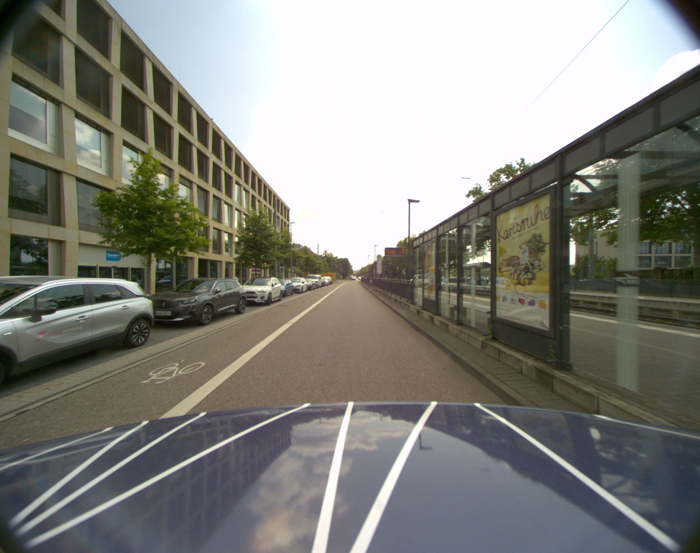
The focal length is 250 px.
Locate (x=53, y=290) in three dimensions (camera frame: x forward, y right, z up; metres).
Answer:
(4.22, -5.12, -0.19)

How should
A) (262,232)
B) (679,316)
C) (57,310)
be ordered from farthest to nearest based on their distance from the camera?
(262,232) > (679,316) > (57,310)

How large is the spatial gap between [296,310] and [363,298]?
6490 mm

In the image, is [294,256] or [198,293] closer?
[198,293]

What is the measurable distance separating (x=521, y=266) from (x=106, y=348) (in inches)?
300

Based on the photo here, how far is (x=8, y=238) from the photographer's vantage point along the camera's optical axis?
36.2ft

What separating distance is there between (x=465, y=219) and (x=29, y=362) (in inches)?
308

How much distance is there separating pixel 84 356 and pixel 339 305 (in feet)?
34.5

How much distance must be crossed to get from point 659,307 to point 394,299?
11.3 m

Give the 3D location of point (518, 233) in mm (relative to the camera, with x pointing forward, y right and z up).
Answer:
(3556, 2418, 657)

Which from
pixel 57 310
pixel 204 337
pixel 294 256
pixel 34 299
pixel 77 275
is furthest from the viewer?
pixel 294 256

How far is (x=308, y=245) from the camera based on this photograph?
5075cm

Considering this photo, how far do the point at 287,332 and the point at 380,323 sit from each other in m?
3.19

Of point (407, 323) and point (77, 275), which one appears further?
point (77, 275)

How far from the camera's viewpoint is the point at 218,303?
883cm

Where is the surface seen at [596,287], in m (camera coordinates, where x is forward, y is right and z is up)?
(17.46, 17.44, -0.57)

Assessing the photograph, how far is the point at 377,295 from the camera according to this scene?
19180 millimetres

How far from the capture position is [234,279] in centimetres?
3256

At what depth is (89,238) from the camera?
14.5 metres

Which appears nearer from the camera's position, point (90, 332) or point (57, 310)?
point (90, 332)

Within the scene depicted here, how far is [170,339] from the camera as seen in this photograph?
22.5ft

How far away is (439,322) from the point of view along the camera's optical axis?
675cm

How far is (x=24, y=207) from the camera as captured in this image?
38.8ft
